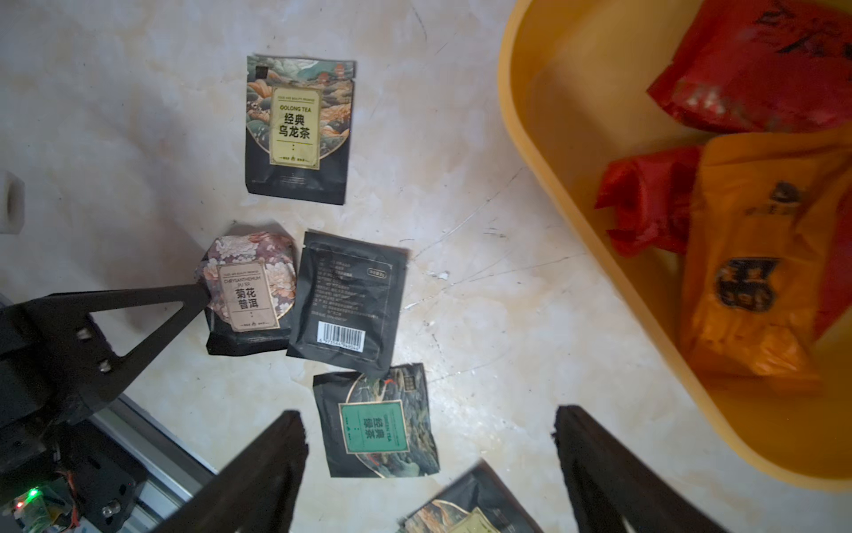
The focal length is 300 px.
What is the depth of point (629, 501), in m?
0.069
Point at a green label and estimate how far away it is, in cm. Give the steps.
Position in the image: (374, 423)
Edge pixels: (342, 429), (404, 425)
Apparent size = sqrt((404 - 342)**2 + (429 - 425)**2) = 62 px
True size ~ 5.0 cm
Distance = focal length * true size / apparent size = 300 * 5.0 / 62 = 24.2 cm
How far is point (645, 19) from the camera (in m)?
0.175
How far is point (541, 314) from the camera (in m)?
0.204
